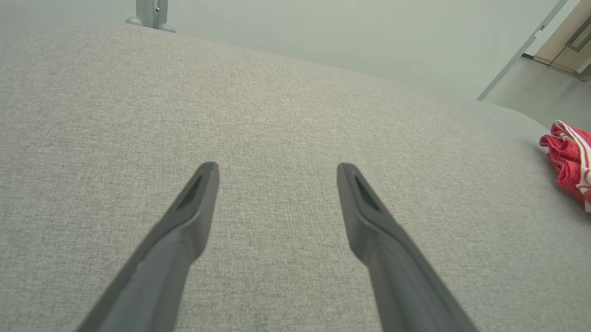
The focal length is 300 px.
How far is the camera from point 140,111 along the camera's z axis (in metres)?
0.23

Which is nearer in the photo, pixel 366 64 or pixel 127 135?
pixel 127 135

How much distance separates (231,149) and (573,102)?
3.59m

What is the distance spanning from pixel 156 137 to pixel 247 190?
82 mm

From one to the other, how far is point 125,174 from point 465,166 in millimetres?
340

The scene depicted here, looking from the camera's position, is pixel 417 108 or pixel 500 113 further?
pixel 500 113

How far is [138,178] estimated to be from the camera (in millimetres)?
191

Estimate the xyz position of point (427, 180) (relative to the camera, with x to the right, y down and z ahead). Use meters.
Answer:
(0.128, 0.014, 0.298)

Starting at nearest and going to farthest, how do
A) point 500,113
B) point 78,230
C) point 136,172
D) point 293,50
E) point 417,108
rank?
1. point 78,230
2. point 136,172
3. point 417,108
4. point 500,113
5. point 293,50

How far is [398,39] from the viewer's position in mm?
743

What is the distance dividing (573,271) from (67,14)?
1.974ft

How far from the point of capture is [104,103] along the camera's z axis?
0.23m

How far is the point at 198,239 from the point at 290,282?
11.9 centimetres

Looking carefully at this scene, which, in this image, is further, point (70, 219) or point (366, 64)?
point (366, 64)

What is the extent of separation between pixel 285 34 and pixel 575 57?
3867mm

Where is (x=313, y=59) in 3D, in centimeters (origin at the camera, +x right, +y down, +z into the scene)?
(4.5, -26.5, 73.1)

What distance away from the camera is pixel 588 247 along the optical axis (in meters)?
0.33

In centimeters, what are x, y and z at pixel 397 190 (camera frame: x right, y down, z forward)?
(9.1, 2.2, 27.2)

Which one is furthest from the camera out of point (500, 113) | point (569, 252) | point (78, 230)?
point (500, 113)

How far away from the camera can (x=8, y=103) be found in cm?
19.5

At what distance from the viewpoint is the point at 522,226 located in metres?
0.31

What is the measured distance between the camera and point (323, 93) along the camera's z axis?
1.169ft

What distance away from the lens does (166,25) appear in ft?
1.93
